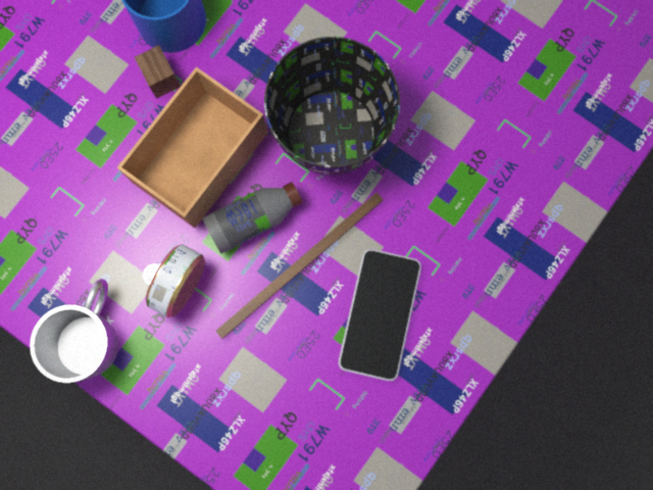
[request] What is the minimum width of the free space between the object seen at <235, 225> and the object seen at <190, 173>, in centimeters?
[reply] 0.6 centimeters
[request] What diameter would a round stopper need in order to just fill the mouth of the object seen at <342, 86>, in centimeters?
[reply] 14.9 centimeters
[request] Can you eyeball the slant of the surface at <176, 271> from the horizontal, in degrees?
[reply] 13 degrees
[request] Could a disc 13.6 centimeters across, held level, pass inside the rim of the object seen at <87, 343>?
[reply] no
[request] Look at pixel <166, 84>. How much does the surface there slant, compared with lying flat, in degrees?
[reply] 89 degrees
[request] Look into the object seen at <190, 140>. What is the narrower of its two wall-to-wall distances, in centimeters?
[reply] 9.2 centimeters
